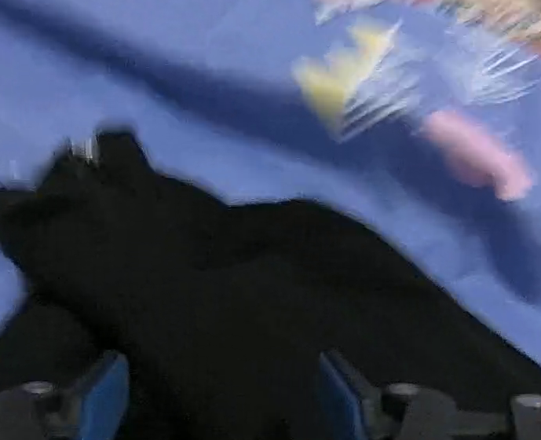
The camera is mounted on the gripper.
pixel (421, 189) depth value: 16.3 in
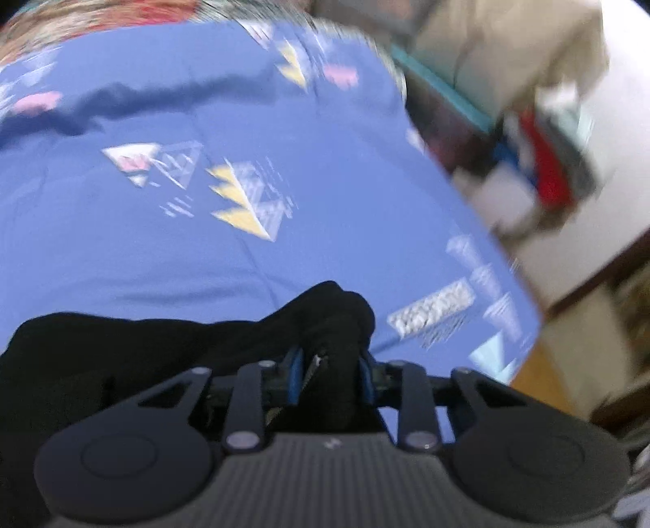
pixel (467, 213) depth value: 21.1 in
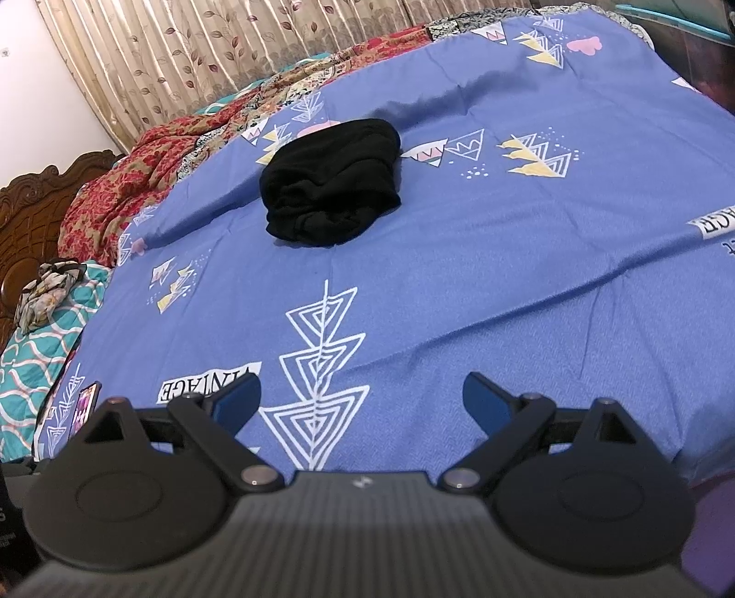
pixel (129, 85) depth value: 42.8 in
